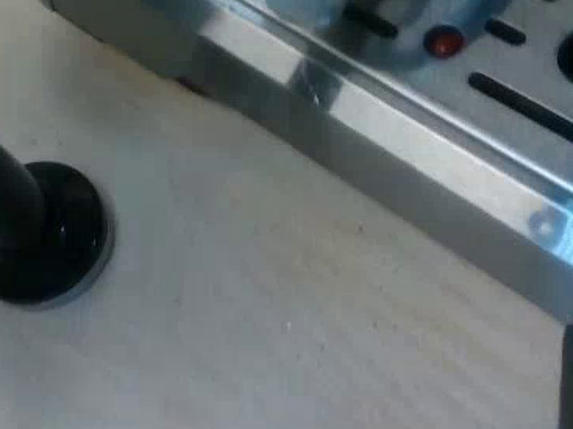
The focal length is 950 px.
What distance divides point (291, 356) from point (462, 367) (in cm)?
5.1

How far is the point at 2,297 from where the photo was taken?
0.31m

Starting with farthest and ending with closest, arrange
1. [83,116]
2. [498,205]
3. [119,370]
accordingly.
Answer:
1. [83,116]
2. [119,370]
3. [498,205]

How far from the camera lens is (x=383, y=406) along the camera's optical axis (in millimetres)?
283

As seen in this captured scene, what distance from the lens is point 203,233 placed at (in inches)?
12.38

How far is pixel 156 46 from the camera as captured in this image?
0.31 m

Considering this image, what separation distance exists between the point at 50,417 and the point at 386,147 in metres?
0.14

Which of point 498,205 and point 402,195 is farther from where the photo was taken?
point 402,195

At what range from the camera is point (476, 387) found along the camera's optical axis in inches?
11.03

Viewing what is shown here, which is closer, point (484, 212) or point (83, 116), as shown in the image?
point (484, 212)

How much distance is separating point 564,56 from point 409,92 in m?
0.04

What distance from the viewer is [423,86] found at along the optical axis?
0.848 feet

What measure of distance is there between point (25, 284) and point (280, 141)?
0.316 feet

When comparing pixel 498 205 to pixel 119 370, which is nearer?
pixel 498 205

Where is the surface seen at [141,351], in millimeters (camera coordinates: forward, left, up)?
(303, 46, -44)

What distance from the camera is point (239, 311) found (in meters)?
0.30

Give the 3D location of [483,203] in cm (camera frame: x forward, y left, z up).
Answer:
(24.8, -5.1, 0.3)

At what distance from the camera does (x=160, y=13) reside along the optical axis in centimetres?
29.1

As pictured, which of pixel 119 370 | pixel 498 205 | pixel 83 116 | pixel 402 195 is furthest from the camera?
pixel 83 116

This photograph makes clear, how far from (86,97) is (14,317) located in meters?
0.08

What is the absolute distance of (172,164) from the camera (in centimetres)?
32.6

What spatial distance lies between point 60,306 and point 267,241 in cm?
7.2

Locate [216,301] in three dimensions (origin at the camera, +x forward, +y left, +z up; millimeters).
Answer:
(305, 22, -28)
